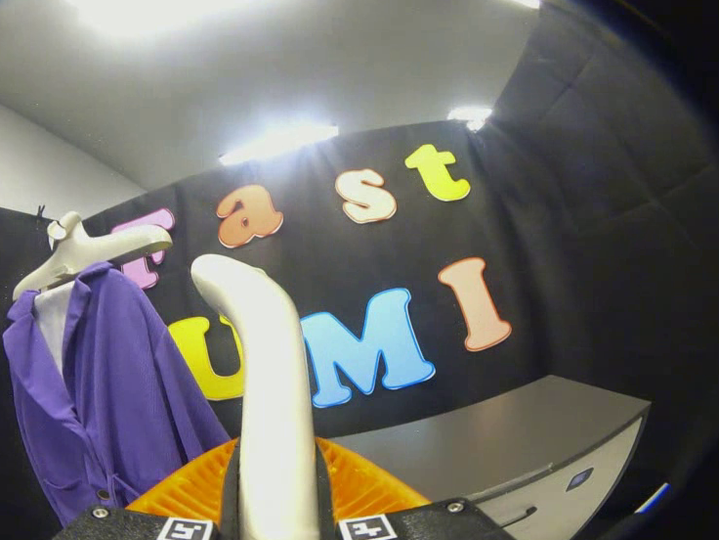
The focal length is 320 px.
lens-to-grey table at (519, 445) distance:
0.34 m.
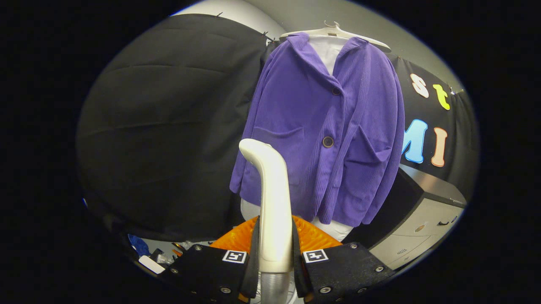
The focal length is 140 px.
lens-to-spot at (352, 158) distance:
0.23 m.
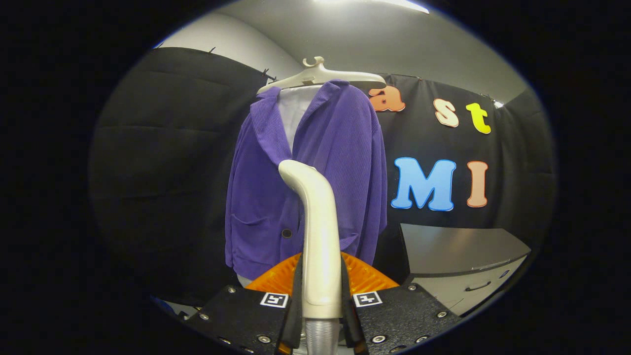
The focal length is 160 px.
lens-to-purple ribbed jacket at (335, 162) distance:
0.29 m.
